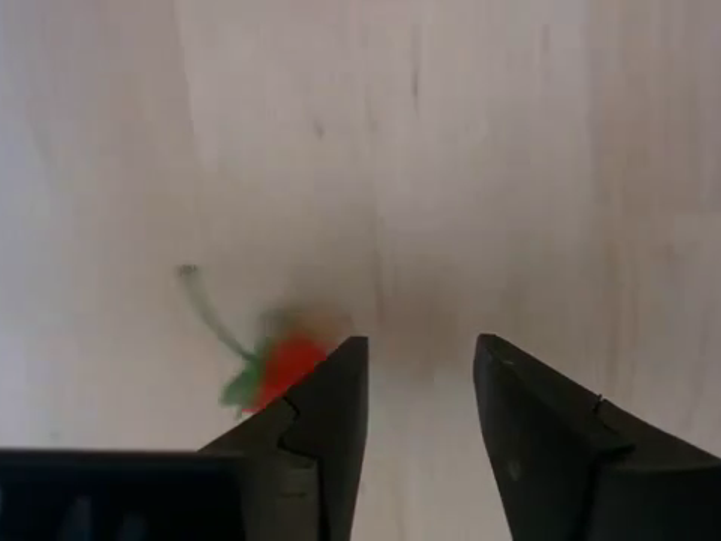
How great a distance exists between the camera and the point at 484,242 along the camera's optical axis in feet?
0.357

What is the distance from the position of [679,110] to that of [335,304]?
0.084 metres

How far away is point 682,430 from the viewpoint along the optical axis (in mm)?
103

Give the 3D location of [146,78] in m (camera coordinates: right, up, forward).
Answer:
(-0.055, 0.049, 0.126)

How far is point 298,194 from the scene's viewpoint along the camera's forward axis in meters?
0.119

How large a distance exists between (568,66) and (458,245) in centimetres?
4.3

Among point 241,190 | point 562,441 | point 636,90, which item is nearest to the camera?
point 562,441

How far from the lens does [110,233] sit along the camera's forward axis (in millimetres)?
135

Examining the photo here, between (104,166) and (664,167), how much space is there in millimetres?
136

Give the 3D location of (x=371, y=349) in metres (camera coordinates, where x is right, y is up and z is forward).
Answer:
(0.003, -0.019, 0.119)

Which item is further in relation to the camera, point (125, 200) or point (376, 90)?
point (125, 200)

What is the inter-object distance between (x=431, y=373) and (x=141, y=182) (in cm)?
9.1

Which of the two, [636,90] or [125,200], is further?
[125,200]

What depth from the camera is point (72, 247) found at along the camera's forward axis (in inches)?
5.48

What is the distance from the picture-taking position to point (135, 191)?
131 mm

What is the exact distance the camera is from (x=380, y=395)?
4.72 inches

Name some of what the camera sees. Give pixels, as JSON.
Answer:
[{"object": "stray strawberry", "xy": [287, 365]}]

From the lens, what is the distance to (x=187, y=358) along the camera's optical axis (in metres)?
0.133
